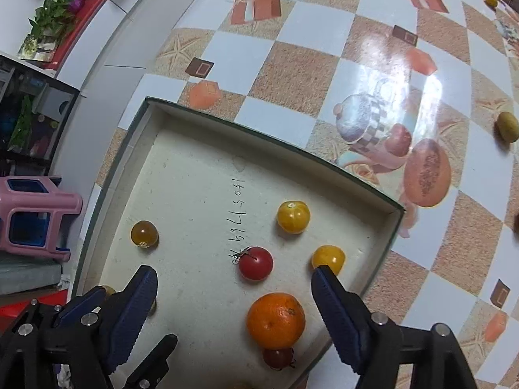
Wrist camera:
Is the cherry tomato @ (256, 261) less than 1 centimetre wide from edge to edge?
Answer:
no
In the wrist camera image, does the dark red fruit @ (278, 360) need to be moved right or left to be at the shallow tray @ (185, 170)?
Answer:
left
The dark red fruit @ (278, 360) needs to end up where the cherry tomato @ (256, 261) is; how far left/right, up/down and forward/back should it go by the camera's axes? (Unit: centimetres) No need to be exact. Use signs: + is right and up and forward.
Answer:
(-2, 7, 1)
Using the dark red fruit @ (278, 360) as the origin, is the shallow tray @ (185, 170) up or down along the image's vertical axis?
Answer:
up
